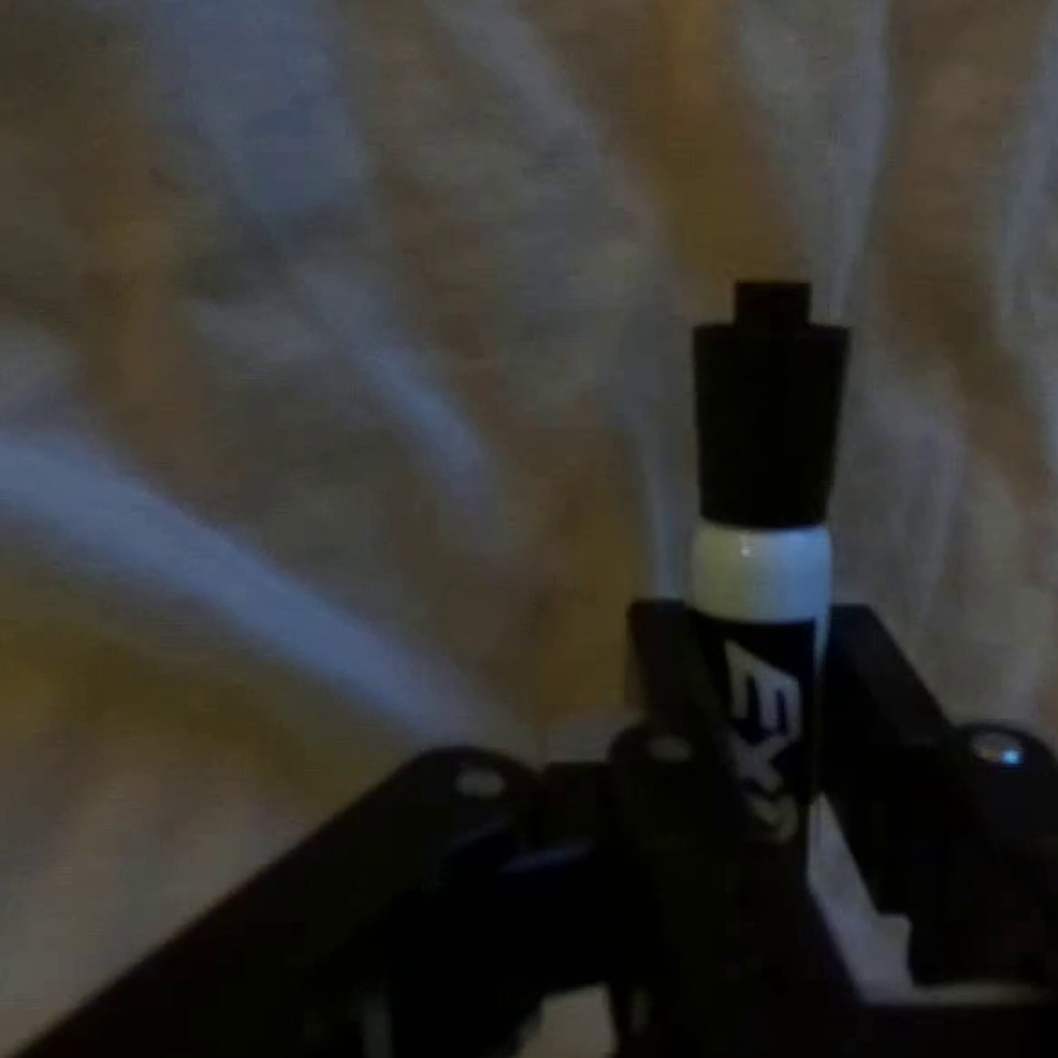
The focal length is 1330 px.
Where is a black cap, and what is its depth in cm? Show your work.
Pixel: (770, 358)
Opposite edges: (770, 282), (770, 529)
Apparent span = 529 - 282 = 247 px
Actual span: about 2.7 cm
Depth = focal length * actual span / apparent span = 1330 * 2.7 / 247 = 14.5 cm
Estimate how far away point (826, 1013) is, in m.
0.085
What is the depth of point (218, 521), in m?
0.164
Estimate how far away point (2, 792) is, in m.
0.169
